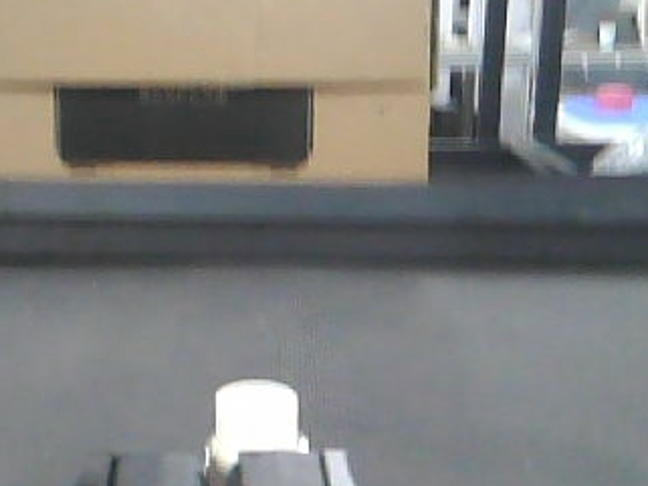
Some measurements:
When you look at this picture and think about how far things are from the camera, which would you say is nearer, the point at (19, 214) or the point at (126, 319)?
the point at (126, 319)
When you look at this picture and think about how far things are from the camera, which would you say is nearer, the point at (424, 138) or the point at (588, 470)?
the point at (588, 470)
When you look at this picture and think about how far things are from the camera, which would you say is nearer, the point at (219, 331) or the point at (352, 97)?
the point at (219, 331)
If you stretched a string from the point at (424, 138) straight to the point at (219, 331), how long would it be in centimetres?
30.8 cm
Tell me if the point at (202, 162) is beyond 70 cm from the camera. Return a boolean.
true
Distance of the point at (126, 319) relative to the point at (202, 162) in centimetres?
20.5 cm
